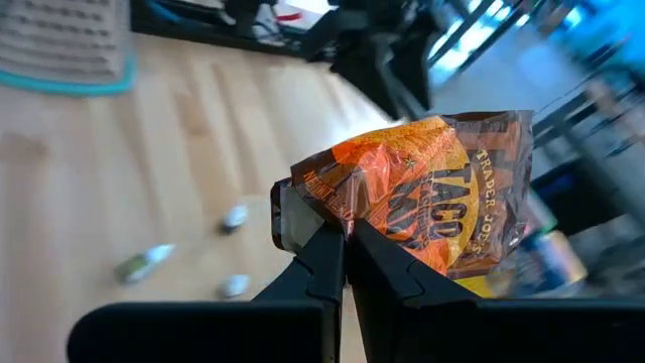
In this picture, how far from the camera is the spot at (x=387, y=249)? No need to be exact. Maybe 0.08 m.
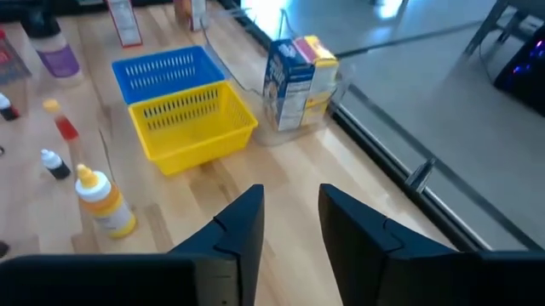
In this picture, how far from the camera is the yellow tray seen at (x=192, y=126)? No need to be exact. Maybe 0.45 m.
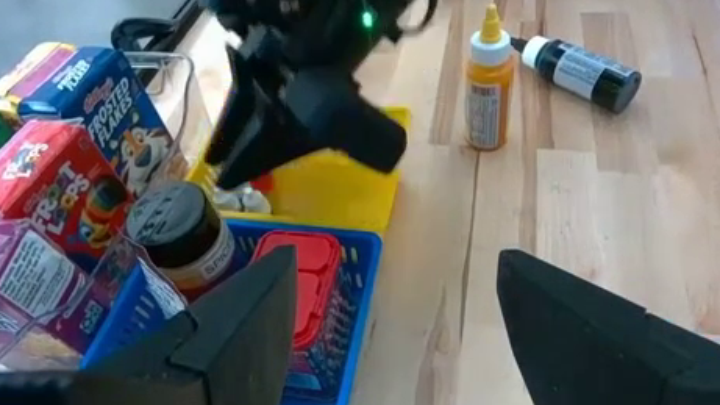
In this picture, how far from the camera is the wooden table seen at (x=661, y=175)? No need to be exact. Maybe 0.37 m.
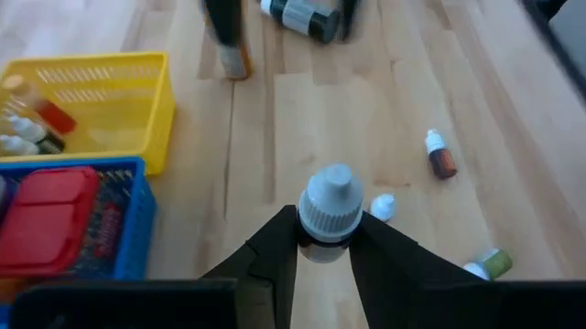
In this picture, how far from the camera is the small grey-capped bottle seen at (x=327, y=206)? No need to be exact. Maybe 0.07 m.
